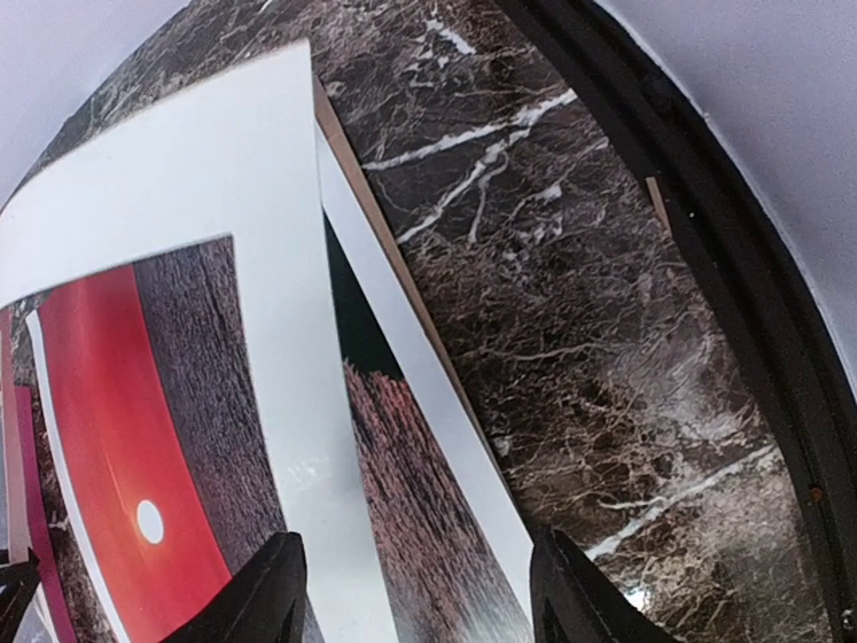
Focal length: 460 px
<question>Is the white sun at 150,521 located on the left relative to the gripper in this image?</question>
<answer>yes</answer>
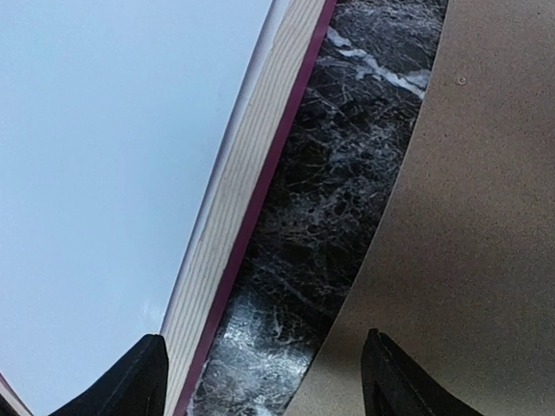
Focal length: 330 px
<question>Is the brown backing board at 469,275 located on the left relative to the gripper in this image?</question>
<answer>no</answer>
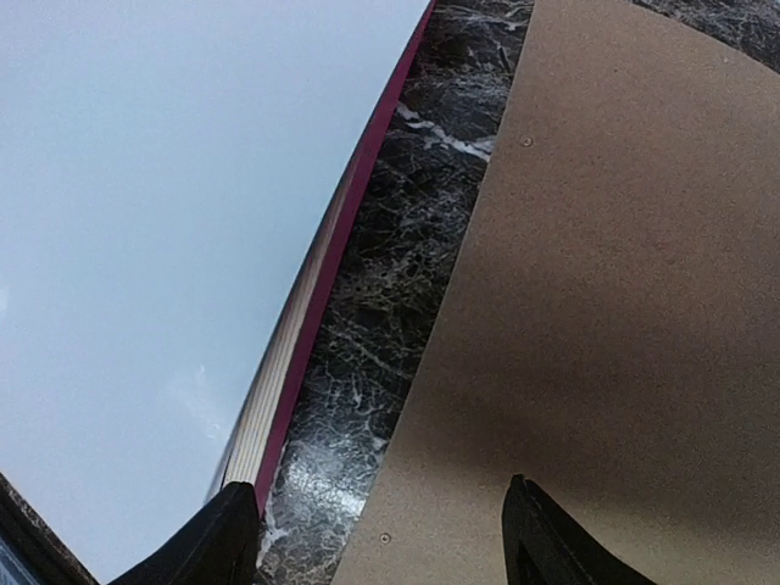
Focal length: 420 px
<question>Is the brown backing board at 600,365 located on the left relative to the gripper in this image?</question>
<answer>no</answer>
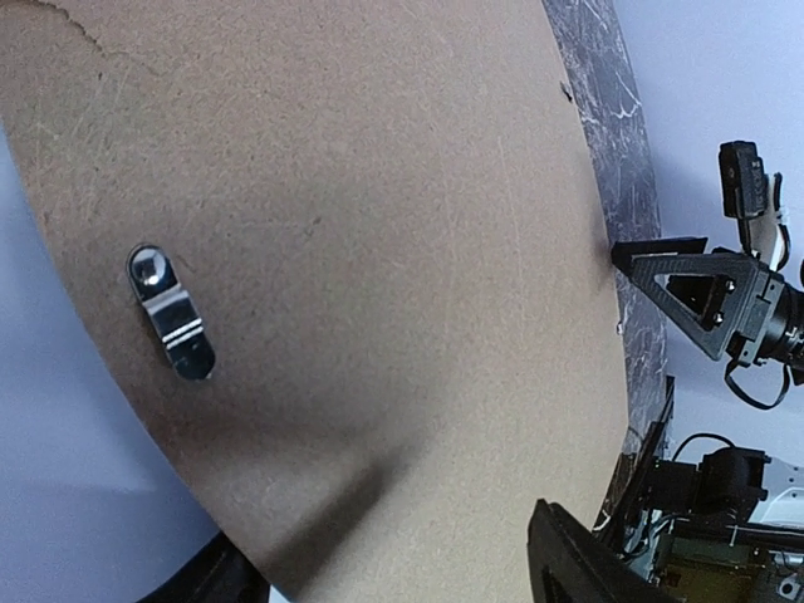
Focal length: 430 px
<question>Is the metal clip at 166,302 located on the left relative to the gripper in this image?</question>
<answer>yes</answer>
